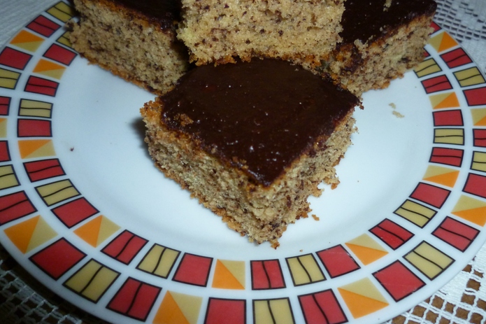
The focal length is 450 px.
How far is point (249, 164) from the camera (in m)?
0.150
